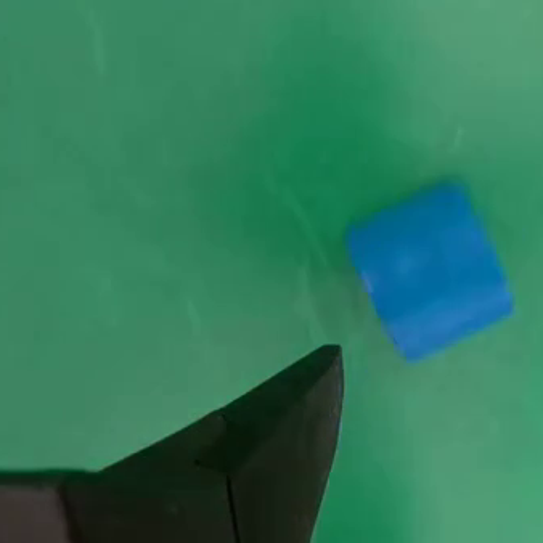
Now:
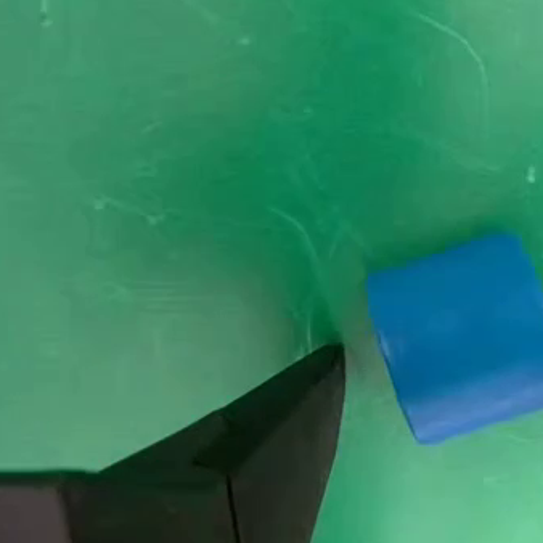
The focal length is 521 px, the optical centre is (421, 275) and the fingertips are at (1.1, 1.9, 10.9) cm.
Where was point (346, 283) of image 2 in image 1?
[333, 235]
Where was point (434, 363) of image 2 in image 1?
[406, 291]
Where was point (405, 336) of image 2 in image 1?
[382, 271]
